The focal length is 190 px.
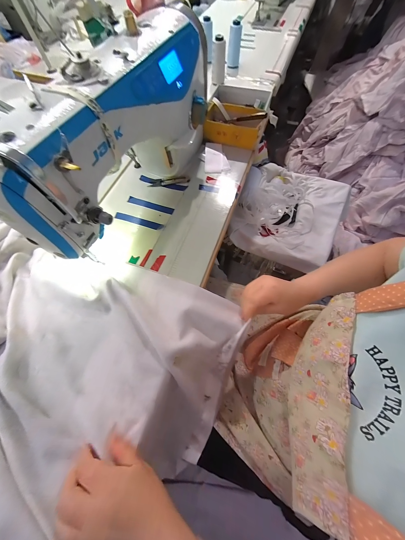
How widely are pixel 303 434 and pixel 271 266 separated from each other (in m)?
0.56

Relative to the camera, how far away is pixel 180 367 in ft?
1.04

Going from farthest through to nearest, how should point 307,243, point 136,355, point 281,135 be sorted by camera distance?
point 281,135
point 307,243
point 136,355

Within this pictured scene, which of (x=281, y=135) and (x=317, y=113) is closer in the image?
(x=317, y=113)

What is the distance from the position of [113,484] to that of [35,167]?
347 millimetres

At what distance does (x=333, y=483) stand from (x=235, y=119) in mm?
683

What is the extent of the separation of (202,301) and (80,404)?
238mm

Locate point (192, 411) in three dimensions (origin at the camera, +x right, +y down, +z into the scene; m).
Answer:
(-0.019, 0.280, 0.374)

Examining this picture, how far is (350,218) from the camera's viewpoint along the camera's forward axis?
3.344 ft

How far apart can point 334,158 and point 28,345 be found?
1497mm

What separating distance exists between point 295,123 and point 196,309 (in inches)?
88.41

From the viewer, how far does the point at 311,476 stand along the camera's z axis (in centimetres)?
18.6

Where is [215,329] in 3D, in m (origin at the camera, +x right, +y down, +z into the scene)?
(0.023, 0.107, 0.340)

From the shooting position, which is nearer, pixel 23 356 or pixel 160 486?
pixel 160 486

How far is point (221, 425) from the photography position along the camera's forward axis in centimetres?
38.2

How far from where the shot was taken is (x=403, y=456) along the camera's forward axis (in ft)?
0.53

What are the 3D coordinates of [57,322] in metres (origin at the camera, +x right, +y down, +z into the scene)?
(-0.257, 0.092, 0.335)

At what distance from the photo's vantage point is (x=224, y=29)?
106.9 cm

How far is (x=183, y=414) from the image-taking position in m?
0.37

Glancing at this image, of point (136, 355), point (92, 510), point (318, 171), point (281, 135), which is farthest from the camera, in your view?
point (281, 135)

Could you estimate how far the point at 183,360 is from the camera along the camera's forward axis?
1.046 feet

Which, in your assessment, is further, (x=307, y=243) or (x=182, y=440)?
(x=307, y=243)

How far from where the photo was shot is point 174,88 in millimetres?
319
